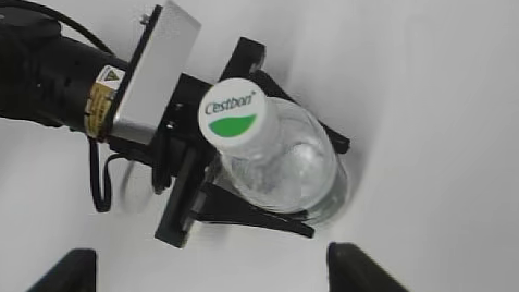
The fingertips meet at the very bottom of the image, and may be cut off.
Query: How far is the bottle at (285, 168) beyond where the jaws currently end, along the gripper axis?
Result: 14.0cm
Query: You're trying to reach the bottle at (285, 168). Move left or right?
Result: right
